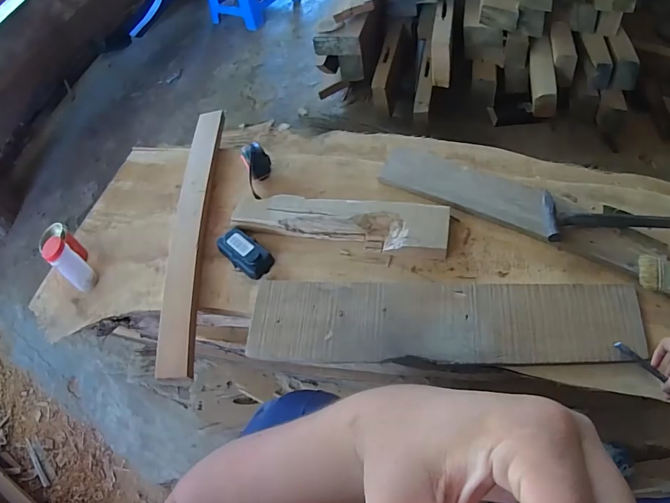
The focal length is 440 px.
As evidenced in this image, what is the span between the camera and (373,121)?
1.447 metres

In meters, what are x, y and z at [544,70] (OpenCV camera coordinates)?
(0.585, -0.529, 1.095)

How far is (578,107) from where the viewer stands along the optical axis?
1219 millimetres

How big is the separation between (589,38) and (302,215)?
1088 mm

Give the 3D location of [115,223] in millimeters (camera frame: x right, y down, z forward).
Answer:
(-459, -62, 845)

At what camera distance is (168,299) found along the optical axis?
2.245ft

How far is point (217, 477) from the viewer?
0.868 ft

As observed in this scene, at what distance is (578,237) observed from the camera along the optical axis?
666mm

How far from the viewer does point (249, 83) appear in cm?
169.0

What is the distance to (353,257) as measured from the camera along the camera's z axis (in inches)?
27.99

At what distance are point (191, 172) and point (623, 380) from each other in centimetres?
84.9

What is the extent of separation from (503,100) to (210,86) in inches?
45.63

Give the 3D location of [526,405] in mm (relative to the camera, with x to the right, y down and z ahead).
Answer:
(61, 50, 127)

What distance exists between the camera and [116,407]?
1.149 m

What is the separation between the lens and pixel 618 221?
658 mm
